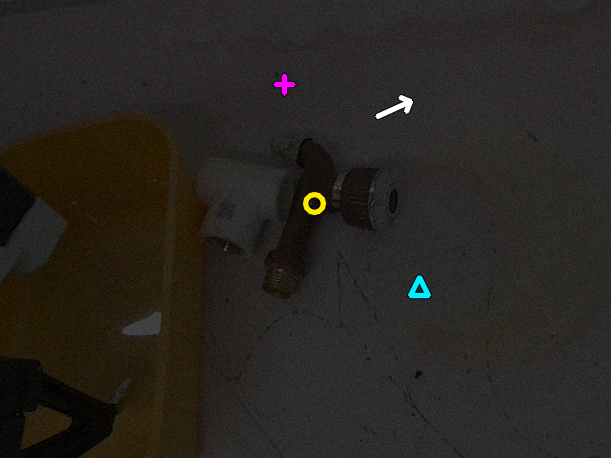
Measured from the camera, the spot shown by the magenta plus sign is 45 cm away.
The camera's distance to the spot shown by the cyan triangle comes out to 35 cm.
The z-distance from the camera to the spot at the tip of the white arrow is 41 cm.
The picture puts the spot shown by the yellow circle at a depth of 37 cm.
